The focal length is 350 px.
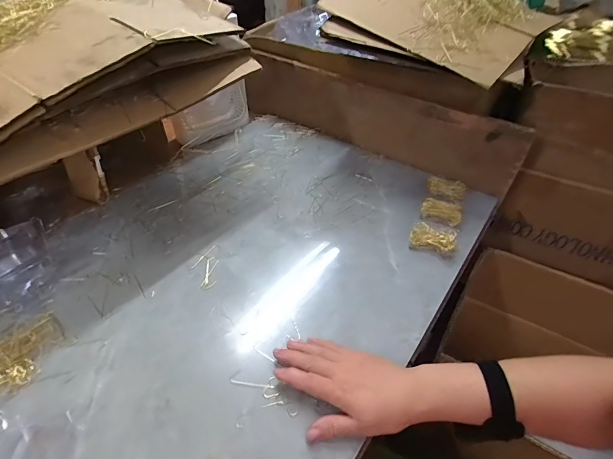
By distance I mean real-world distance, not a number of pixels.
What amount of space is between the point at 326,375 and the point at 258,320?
13.1cm

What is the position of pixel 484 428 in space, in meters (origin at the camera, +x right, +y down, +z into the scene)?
(0.183, 0.204, 0.357)

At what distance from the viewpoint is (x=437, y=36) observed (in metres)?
0.612

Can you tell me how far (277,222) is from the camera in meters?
0.632

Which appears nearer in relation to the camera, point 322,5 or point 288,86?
point 322,5

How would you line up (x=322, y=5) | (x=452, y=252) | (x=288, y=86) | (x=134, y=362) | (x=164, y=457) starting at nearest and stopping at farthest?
(x=164, y=457) < (x=134, y=362) < (x=452, y=252) < (x=322, y=5) < (x=288, y=86)

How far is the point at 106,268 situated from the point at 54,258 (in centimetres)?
8.5

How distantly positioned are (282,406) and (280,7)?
1791 millimetres

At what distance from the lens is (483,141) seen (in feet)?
2.144

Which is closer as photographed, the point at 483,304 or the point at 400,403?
the point at 400,403

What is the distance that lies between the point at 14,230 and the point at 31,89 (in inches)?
10.60

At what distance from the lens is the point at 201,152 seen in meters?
0.791

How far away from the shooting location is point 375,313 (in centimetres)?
49.1

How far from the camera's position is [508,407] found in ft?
1.125

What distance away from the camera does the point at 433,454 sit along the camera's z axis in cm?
58.6

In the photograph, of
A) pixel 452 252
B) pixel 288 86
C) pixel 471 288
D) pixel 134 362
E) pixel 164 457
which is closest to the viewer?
pixel 164 457

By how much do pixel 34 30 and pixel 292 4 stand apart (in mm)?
1364

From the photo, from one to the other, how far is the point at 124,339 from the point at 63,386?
7.7 centimetres

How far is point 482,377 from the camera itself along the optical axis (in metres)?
0.358

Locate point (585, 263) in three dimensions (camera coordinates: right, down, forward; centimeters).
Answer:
(57.0, 7.0, 71.1)

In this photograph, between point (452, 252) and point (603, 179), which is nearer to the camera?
point (452, 252)

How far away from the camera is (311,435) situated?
1.174 feet

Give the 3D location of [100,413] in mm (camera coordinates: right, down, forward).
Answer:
(-228, 205, 386)
